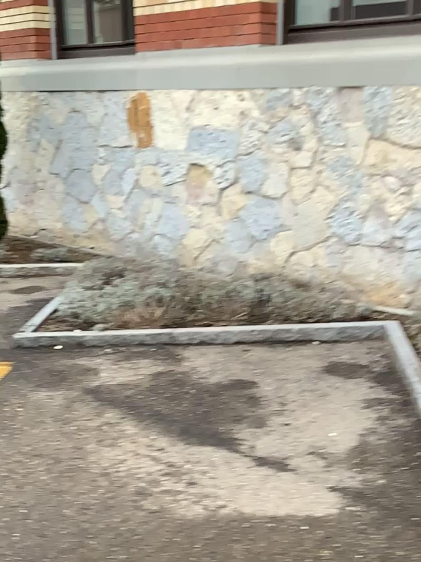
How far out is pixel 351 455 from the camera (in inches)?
133

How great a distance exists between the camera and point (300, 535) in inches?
110

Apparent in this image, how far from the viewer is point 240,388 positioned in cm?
429

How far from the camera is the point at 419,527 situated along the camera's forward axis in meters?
2.79

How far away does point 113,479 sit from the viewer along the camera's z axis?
329 centimetres

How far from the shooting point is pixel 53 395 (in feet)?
14.1

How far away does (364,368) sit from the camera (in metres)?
4.46

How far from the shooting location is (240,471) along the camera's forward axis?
10.8 feet
